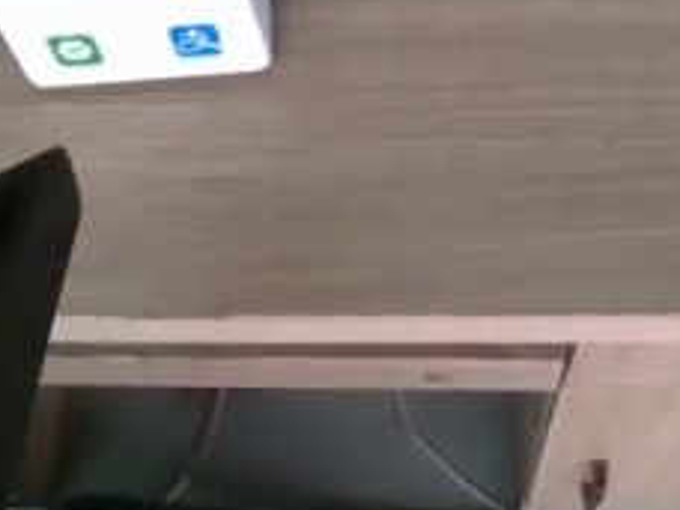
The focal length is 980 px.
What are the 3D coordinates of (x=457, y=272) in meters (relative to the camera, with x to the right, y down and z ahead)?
(0.040, 0.006, 0.325)

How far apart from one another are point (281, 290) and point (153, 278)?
0.142 feet

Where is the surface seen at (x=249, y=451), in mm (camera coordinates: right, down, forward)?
(-84, 184, 924)

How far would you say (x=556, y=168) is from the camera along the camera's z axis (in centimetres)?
33.7

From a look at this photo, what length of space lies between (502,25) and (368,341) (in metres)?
0.128

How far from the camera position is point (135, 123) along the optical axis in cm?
35.0

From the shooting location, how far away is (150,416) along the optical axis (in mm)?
957

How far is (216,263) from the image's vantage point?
32.9cm

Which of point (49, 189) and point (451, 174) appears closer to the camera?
point (49, 189)

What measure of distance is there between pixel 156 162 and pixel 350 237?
7.4 cm

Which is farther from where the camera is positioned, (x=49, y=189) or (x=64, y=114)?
(x=64, y=114)

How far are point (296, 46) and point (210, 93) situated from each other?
1.45 inches

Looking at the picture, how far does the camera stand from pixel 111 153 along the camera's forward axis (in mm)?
346

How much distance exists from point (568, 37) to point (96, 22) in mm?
169

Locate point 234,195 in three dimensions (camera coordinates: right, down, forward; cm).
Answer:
(-3.6, -2.1, 33.7)

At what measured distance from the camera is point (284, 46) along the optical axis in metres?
0.360

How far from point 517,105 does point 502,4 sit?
0.044 meters

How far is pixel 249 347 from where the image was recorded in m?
0.358

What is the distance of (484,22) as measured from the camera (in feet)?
1.182

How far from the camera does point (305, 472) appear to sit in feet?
3.036
